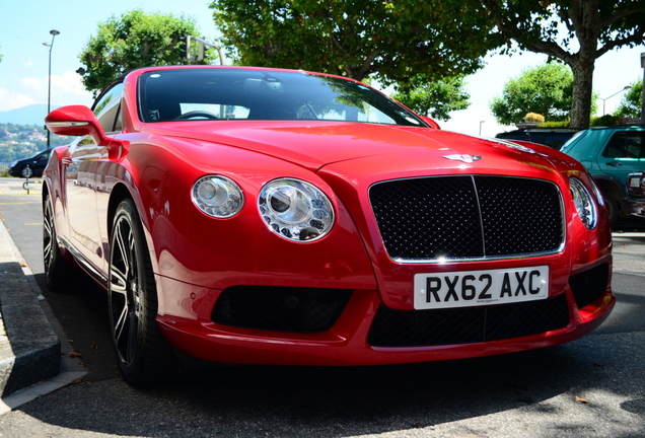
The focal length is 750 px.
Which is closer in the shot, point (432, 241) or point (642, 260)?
point (432, 241)

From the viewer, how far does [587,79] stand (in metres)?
16.7

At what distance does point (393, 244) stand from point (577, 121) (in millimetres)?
15638

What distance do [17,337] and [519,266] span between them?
7.36 feet

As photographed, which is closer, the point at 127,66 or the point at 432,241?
the point at 432,241

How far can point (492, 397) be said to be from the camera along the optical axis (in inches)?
117

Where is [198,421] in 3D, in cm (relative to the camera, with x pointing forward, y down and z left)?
(271, 73, 45)

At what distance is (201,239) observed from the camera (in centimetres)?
262

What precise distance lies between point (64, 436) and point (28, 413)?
0.33 metres

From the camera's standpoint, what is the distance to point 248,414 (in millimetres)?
2777

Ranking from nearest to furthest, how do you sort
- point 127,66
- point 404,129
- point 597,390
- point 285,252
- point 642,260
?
point 285,252 < point 597,390 < point 404,129 < point 642,260 < point 127,66

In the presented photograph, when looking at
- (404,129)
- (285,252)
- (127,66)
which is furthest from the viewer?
(127,66)

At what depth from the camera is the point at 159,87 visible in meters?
3.99

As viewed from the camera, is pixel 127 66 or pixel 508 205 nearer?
pixel 508 205

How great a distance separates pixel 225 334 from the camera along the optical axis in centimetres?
266

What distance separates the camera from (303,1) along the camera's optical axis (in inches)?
914

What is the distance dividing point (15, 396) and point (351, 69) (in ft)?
77.1

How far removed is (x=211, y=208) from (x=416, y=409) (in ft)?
3.51

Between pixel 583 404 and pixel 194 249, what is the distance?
5.26ft

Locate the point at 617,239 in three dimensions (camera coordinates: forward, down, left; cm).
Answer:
(1019, 28, -398)

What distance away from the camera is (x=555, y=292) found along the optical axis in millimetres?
2893

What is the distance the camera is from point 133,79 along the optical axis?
413 centimetres

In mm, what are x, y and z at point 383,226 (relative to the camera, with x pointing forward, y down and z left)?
(2656, 27, -216)
